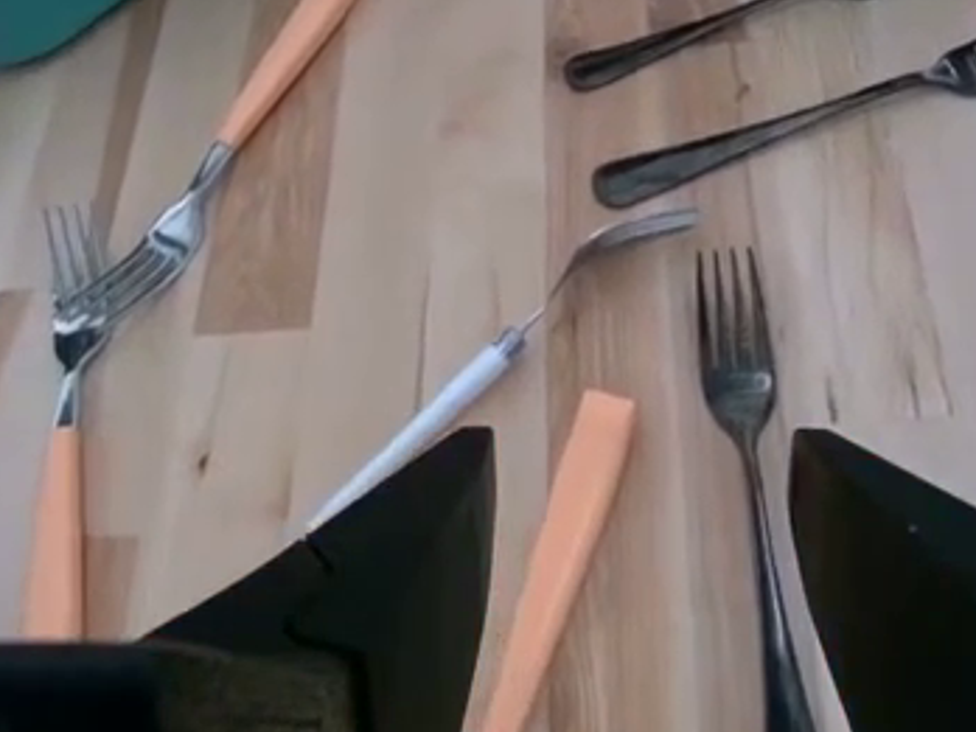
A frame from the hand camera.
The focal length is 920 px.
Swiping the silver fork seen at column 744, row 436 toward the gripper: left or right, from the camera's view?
left
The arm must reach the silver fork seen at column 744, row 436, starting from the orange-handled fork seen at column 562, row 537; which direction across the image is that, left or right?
right
